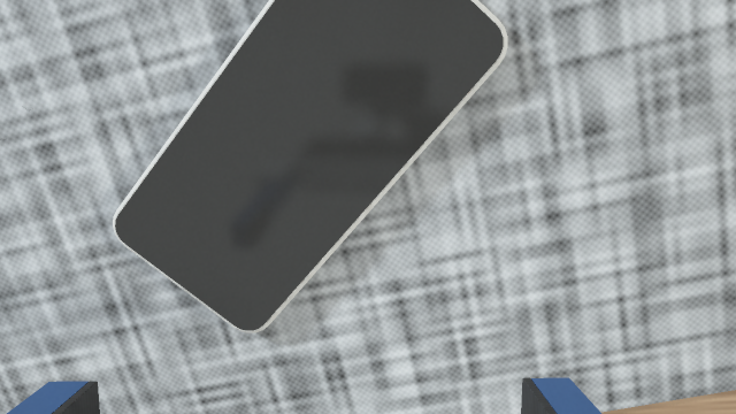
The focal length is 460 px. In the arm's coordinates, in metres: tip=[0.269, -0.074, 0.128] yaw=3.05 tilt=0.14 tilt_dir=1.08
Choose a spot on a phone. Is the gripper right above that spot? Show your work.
Phone: pixel (301, 143)
Where the gripper would land: (339, 285)
Error right in the picture ≈ -0.012 m
Error up in the picture ≈ 0.059 m
Picture right, in the arm's axes = (cos(yaw), sin(yaw)) = (cos(3.05), sin(3.05)) = (-0.996, 0.091)
Picture up, in the arm's axes = (-sin(yaw), cos(yaw)) = (-0.091, -0.996)
Move = error right × picture right + error up × picture up = -0.012 × (-0.996, 0.091) + 0.059 × (-0.091, -0.996) = (0.007, -0.060) m
Goal = tip + move = (0.269, -0.074) + (0.007, -0.060) = (0.276, -0.134) m
Distance to move = √(0.007² + (-0.060)²) = 0.060 m
Lined up (within 0.02 m)? 0.060 ≥ 0.02, so no
